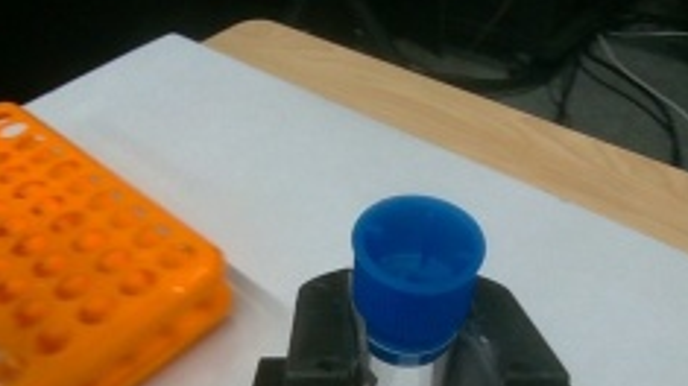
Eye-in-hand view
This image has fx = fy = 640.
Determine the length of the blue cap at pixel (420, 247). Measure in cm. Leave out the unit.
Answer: 2
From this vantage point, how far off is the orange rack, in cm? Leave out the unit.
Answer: 30
